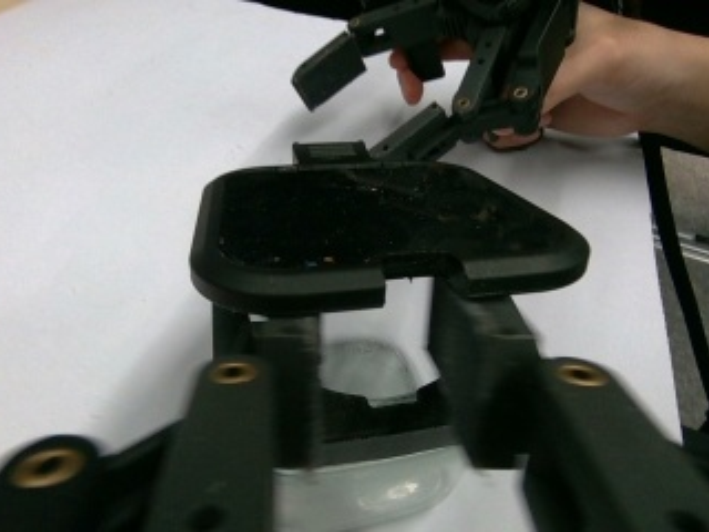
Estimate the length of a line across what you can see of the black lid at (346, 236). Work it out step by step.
Actual span: about 7.3 cm
Opposite edges: (194, 245), (568, 224)
Span in the image = sqrt((568 - 194)^2 + (245 - 224)^2) = 375 px
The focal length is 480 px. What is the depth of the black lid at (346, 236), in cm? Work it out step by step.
Distance from the camera = focal length * actual span / span in the image = 480 * 7.3 / 375 = 9.3 cm
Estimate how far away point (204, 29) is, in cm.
39.2
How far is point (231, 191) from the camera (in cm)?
11.4
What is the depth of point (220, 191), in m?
0.114
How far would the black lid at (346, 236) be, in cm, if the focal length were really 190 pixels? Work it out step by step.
Distance from the camera = focal length * actual span / span in the image = 190 * 7.3 / 375 = 3.7 cm
